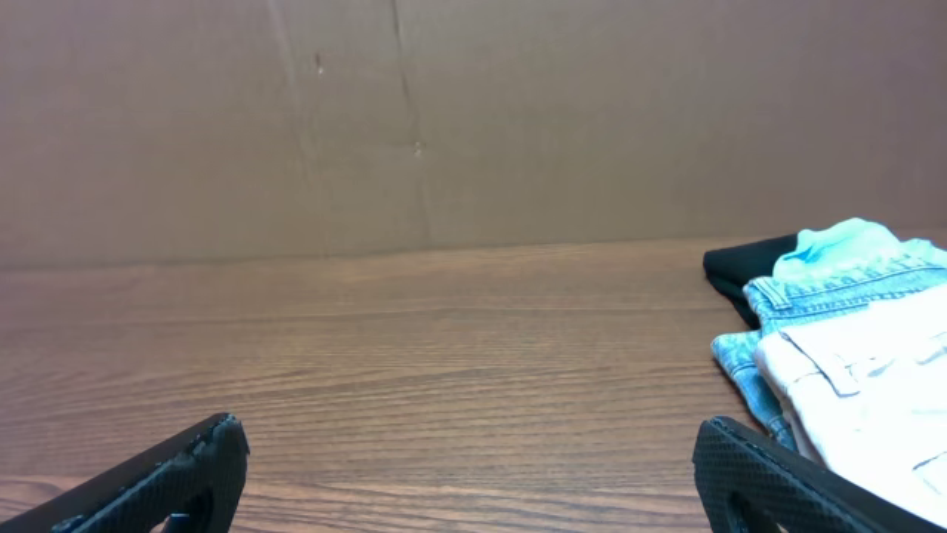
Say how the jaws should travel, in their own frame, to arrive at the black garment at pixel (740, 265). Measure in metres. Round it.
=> right by 0.26; down by 0.12; forward by 0.35
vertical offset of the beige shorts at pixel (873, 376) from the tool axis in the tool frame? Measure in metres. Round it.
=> down by 0.12
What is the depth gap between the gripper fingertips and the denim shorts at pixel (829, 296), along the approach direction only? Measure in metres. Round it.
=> 0.25
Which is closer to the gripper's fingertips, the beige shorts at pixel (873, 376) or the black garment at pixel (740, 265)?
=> beige shorts
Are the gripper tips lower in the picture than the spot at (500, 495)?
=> no
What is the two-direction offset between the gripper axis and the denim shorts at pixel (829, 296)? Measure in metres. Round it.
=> right by 0.27; down by 0.10
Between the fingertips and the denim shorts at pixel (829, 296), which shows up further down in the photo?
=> the fingertips
